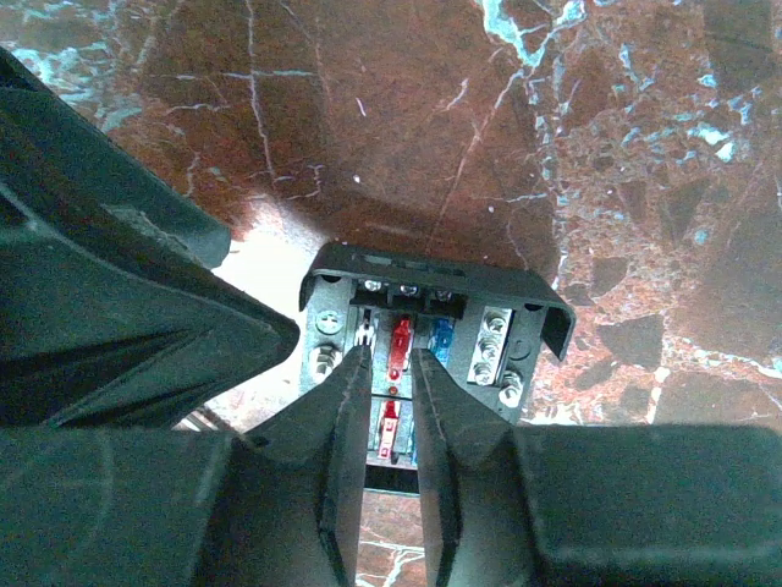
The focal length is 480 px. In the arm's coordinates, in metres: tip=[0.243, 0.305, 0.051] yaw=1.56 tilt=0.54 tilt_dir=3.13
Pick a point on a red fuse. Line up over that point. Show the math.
Red fuse: at (403, 333)
Spot straight below the gripper: (377, 335)
Offset right in the picture ≈ 0.009 m
Offset up in the picture ≈ 0.002 m
Picture right, in the arm's axes = (cos(yaw), sin(yaw)) = (cos(1.56), sin(1.56)) = (0.011, 1.000)
Picture up, in the arm's axes = (-sin(yaw), cos(yaw)) = (-1.000, 0.011)
Move = offset right · picture right + offset up · picture up = 0.009 · (0.011, 1.000) + 0.002 · (-1.000, 0.011) = (-0.002, 0.009) m
New position = tip + move = (0.243, 0.305) + (-0.002, 0.009) = (0.241, 0.314) m
Distance to move = √((-0.002)² + 0.009²) = 0.009 m
Lined up to begin with (within 0.02 m)? 0.009 < 0.02, so yes
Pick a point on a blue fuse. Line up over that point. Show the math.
Blue fuse: at (441, 341)
Spot straight below the gripper: (377, 335)
Offset right in the picture ≈ 0.021 m
Offset up in the picture ≈ -0.001 m
Picture right, in the arm's axes = (cos(yaw), sin(yaw)) = (cos(1.56), sin(1.56)) = (0.011, 1.000)
Picture up, in the arm's axes = (-sin(yaw), cos(yaw)) = (-1.000, 0.011)
Move = offset right · picture right + offset up · picture up = 0.021 · (0.011, 1.000) + (-0.001) · (-1.000, 0.011) = (0.001, 0.021) m
New position = tip + move = (0.243, 0.305) + (0.001, 0.021) = (0.244, 0.326) m
Distance to move = √(0.001² + 0.021²) = 0.021 m
Lined up to begin with (within 0.02 m)? 0.021 ≥ 0.02, so no
